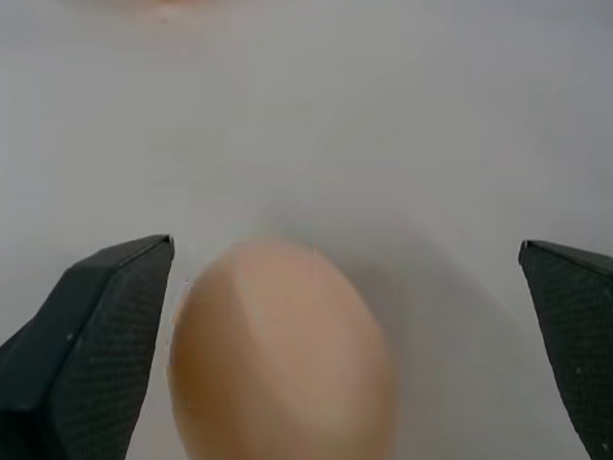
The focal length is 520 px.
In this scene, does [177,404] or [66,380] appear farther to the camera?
[177,404]

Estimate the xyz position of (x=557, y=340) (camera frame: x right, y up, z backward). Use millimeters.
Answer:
(42, -19, -86)

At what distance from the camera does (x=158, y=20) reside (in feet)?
0.567

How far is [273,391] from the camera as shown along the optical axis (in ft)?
0.262

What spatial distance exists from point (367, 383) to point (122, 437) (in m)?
0.039

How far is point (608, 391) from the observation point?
7.2 cm

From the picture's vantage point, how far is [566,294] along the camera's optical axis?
0.275 ft

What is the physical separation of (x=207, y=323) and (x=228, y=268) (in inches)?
0.43

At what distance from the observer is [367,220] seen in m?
0.126

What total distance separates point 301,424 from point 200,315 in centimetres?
2.6

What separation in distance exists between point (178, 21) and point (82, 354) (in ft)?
0.457

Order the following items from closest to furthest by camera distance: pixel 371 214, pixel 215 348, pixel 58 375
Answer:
pixel 58 375 < pixel 215 348 < pixel 371 214

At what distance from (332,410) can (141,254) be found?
39 mm

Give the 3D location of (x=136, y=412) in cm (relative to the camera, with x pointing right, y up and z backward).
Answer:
(-2.5, -2.7, -7.7)

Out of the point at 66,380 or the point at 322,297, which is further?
the point at 322,297

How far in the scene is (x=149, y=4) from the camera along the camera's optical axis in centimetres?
17.7

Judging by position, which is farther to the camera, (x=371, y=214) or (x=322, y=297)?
(x=371, y=214)

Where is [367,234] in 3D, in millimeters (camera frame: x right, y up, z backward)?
(15, -1, -123)

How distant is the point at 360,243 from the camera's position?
0.121m

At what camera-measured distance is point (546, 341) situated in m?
0.088

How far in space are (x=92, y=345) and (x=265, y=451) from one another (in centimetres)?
3.1

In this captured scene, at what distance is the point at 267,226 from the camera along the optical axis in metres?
0.124

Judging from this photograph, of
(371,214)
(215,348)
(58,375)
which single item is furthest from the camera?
(371,214)
